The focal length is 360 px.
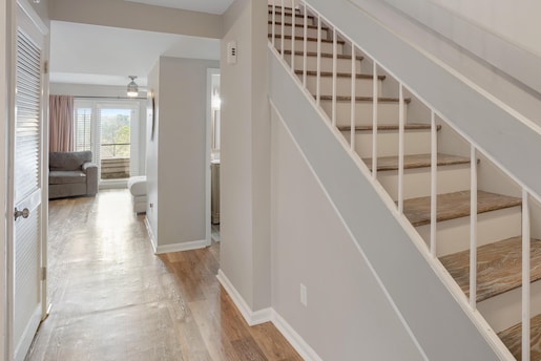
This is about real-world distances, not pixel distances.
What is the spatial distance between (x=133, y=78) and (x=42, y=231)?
4.00 m

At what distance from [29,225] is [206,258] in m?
1.92

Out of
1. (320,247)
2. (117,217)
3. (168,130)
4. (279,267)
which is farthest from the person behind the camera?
(117,217)

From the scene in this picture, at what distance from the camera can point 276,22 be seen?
10.3ft

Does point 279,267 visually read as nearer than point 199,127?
Yes

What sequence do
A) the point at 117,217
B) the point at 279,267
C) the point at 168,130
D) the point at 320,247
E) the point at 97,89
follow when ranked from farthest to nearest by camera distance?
the point at 97,89
the point at 117,217
the point at 168,130
the point at 279,267
the point at 320,247

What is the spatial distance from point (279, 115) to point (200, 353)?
5.14 ft

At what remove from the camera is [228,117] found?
9.64 feet

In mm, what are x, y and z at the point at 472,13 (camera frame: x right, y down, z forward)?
(1180, -980, 2081)

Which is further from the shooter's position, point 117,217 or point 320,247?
point 117,217

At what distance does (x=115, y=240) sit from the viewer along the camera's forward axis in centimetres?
453

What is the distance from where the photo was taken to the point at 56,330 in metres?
2.48

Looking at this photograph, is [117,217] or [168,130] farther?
[117,217]

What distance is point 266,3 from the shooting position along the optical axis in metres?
2.48

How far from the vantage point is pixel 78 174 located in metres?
7.40

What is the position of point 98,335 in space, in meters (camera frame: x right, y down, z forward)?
(-1.14, 1.02, 2.43)

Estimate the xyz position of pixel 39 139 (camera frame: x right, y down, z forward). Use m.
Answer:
(-1.51, -0.27, 2.39)

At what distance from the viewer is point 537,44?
177 cm

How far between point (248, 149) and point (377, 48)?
1282 millimetres

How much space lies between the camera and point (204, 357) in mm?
2188

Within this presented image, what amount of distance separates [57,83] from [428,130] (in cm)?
825

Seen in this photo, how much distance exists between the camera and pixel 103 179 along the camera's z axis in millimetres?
8531

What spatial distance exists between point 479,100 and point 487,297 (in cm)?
68
